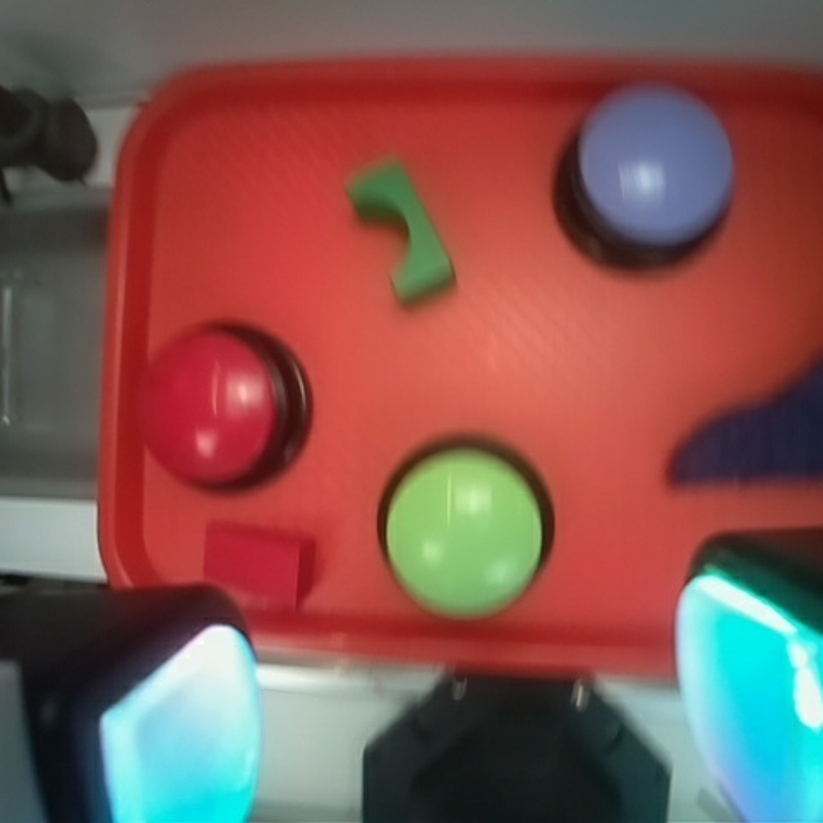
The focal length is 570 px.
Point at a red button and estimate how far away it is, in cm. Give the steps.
Location: (208, 402)
Edge pixels: (210, 331), (210, 484)
Span in the image = 484 - 331 = 153 px
True span: about 7.3 cm
Distance from the camera = focal length * true span / span in the image = 570 * 7.3 / 153 = 27.2 cm
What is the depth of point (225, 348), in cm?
26.6
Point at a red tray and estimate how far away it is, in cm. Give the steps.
Location: (578, 364)
Edge pixels: (501, 669), (513, 60)
Span in the image = sqrt((513 - 501)^2 + (669 - 60)^2) = 609 px
True span: about 30.5 cm
Distance from the camera = focal length * true span / span in the image = 570 * 30.5 / 609 = 28.5 cm
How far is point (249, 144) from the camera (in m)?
0.301
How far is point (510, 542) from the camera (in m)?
0.258
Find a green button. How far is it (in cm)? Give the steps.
Location: (463, 527)
Edge pixels: (464, 448), (464, 616)
Span in the image = 616 - 448 = 168 px
True span: about 7.9 cm
Distance from the camera = focal length * true span / span in the image = 570 * 7.9 / 168 = 26.8 cm
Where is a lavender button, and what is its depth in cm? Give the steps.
Location: (654, 146)
Edge pixels: (655, 86), (655, 246)
Span in the image = 246 - 86 = 160 px
True span: about 7.5 cm
Distance from the camera = focal length * true span / span in the image = 570 * 7.5 / 160 = 26.7 cm
